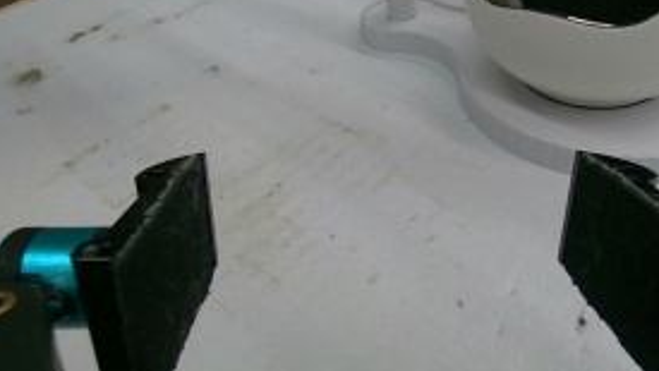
Between pixel x=605, y=70 and pixel x=360, y=151, the one more in the foreground is pixel x=605, y=70.
Of pixel x=593, y=166 and the white bowl at pixel x=631, y=46, the more remote from the camera is the white bowl at pixel x=631, y=46.
The range from the camera to pixel x=434, y=27 is 340 millimetres.
